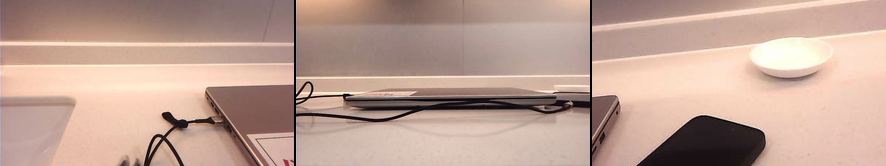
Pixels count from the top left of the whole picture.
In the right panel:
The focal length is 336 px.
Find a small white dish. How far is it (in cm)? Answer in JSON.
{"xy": [791, 56], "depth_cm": 44.6}
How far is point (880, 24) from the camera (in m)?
0.504
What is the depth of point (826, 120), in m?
0.319
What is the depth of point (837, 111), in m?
0.333
